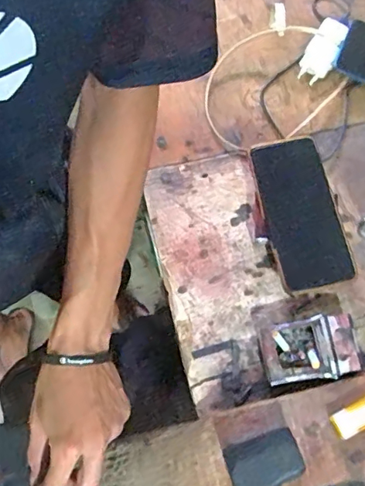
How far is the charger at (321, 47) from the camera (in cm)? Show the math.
Endpoints: (339, 21), (309, 84)
Physical size ≈ 9.0 cm
Size in the image = √((339 - 309)² + (84 - 21)²) = 70 px
Focal length ≈ 490 px
Distance from the camera = focal length × physical size / size in the image = 490 × 9.0 / 70 = 63.0 cm
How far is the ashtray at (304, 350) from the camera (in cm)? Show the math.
Endpoints: (263, 363), (355, 339)
Physical size ≈ 9.9 cm
Size in the image = √((355 - 263)² + (363 - 339)²) = 95 px
Distance from the camera = focal length × physical size / size in the image = 490 × 9.9 / 95 = 51.1 cm
